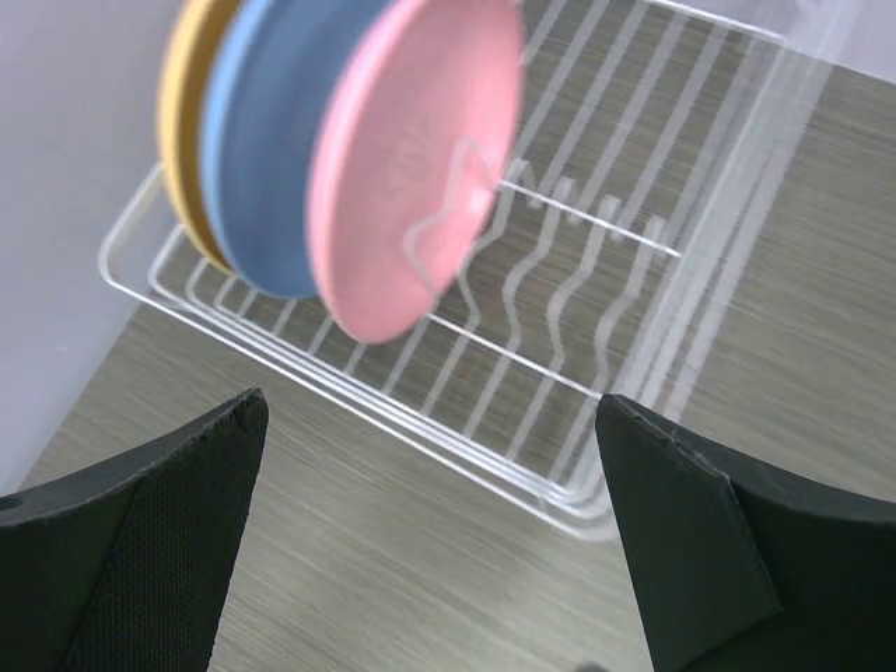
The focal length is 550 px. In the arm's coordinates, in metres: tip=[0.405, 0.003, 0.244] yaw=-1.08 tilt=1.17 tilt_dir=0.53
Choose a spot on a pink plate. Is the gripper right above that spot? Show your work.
Pink plate: at (415, 140)
Where the gripper would land: (469, 463)
Gap right in the picture: about -0.022 m
Gap up in the picture: about 0.164 m
Picture right, in the arm's axes = (cos(yaw), sin(yaw)) = (cos(-1.08), sin(-1.08)) = (0.471, -0.882)
Picture up, in the arm's axes = (-sin(yaw), cos(yaw)) = (0.882, 0.471)
Move = gap right * picture right + gap up * picture up = -0.022 * (0.471, -0.882) + 0.164 * (0.882, 0.471) = (0.134, 0.097) m
Goal = tip + move = (0.405, 0.003) + (0.134, 0.097) = (0.539, 0.100) m
Distance to move = sqrt(0.134^2 + 0.097^2) = 0.165 m
Lined up (within 0.02 m)? 0.165 >= 0.02, so no
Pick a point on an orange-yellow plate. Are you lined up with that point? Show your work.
Orange-yellow plate: at (203, 20)
Where the gripper would land: (469, 463)
Gap right in the picture: about -0.098 m
Gap up in the picture: about 0.163 m
Picture right, in the arm's axes = (cos(yaw), sin(yaw)) = (cos(-1.08), sin(-1.08)) = (0.471, -0.882)
Picture up, in the arm's axes = (-sin(yaw), cos(yaw)) = (0.882, 0.471)
Move = gap right * picture right + gap up * picture up = -0.098 * (0.471, -0.882) + 0.163 * (0.882, 0.471) = (0.098, 0.163) m
Goal = tip + move = (0.405, 0.003) + (0.098, 0.163) = (0.503, 0.166) m
Distance to move = sqrt(0.098^2 + 0.163^2) = 0.190 m
Lined up (within 0.02 m)? 0.190 >= 0.02, so no
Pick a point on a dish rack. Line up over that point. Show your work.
Dish rack: at (595, 280)
Where the gripper would land: (469, 463)
Gap right in the picture: about 0.091 m
Gap up in the picture: about 0.123 m
Picture right, in the arm's axes = (cos(yaw), sin(yaw)) = (cos(-1.08), sin(-1.08)) = (0.471, -0.882)
Picture up, in the arm's axes = (-sin(yaw), cos(yaw)) = (0.882, 0.471)
Move = gap right * picture right + gap up * picture up = 0.091 * (0.471, -0.882) + 0.123 * (0.882, 0.471) = (0.151, -0.022) m
Goal = tip + move = (0.405, 0.003) + (0.151, -0.022) = (0.556, -0.019) m
Distance to move = sqrt(0.151^2 + (-0.022)^2) = 0.153 m
Lined up already (within 0.02 m)? 0.153 >= 0.02, so no
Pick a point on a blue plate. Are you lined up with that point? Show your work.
Blue plate: at (284, 52)
Where the gripper would land: (469, 463)
Gap right in the picture: about -0.077 m
Gap up in the picture: about 0.178 m
Picture right, in the arm's axes = (cos(yaw), sin(yaw)) = (cos(-1.08), sin(-1.08)) = (0.471, -0.882)
Picture up, in the arm's axes = (-sin(yaw), cos(yaw)) = (0.882, 0.471)
Move = gap right * picture right + gap up * picture up = -0.077 * (0.471, -0.882) + 0.178 * (0.882, 0.471) = (0.121, 0.152) m
Goal = tip + move = (0.405, 0.003) + (0.121, 0.152) = (0.526, 0.155) m
Distance to move = sqrt(0.121^2 + 0.152^2) = 0.194 m
Lined up (within 0.02 m)? 0.194 >= 0.02, so no
